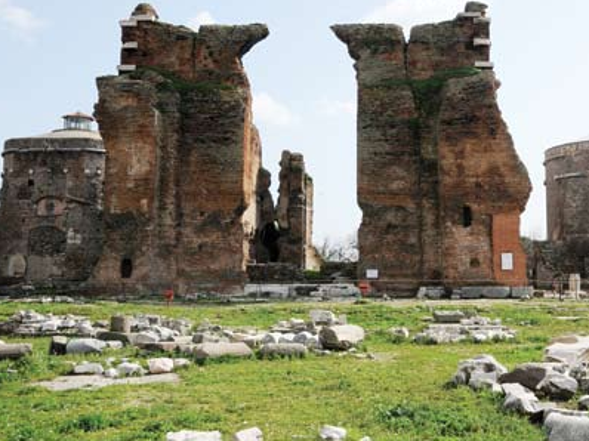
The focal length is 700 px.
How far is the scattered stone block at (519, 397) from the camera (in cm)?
608.6
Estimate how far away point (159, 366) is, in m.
8.453
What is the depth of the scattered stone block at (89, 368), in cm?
839.8
